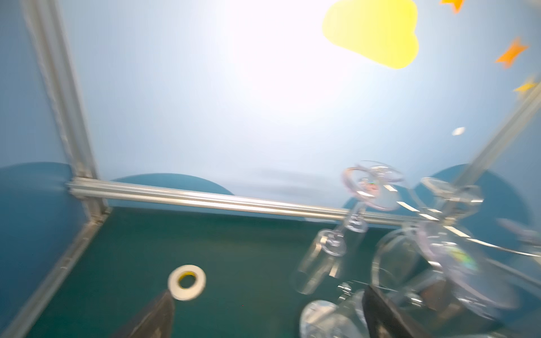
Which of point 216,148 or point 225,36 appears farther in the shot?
point 216,148

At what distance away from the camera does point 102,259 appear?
41.0cm

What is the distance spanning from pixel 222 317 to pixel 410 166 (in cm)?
71.8

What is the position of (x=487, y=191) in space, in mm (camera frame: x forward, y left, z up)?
(656, -769, -8)

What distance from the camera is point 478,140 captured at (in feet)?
2.093

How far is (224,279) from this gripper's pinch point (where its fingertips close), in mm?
391

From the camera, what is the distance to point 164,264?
17.13 inches

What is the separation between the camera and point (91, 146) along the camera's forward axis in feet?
1.463

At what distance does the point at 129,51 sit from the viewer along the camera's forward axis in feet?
1.197

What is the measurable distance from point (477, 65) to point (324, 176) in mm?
467

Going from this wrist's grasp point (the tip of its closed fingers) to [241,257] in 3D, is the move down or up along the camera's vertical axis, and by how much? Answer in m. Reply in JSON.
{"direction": "down", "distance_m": 0.119}

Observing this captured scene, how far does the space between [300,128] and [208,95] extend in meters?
0.244

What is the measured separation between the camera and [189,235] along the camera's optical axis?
1.690 ft

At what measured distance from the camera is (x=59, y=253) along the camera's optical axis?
402mm

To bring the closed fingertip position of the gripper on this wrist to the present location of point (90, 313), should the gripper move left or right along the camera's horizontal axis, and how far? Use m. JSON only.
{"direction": "left", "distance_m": 0.311}

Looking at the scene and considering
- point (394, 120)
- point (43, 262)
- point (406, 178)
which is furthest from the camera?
point (406, 178)

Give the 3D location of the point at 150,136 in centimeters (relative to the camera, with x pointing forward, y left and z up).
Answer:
(45.5, 27.9, 11.7)

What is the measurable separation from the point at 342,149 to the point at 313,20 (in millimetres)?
311

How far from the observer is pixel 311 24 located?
1.274 ft

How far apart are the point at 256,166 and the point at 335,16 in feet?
1.176

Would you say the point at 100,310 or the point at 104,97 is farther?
the point at 104,97

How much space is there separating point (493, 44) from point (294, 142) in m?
0.535

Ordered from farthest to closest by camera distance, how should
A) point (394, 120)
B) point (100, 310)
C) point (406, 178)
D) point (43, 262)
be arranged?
point (406, 178) → point (394, 120) → point (43, 262) → point (100, 310)

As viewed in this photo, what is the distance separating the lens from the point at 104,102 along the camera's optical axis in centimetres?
40.3

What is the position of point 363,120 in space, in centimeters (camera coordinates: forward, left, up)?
(52.8, -27.4, 17.8)

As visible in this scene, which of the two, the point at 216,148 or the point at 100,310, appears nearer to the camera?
the point at 100,310

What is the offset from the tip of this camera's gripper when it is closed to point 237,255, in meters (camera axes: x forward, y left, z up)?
(0.410, 0.076, -0.115)
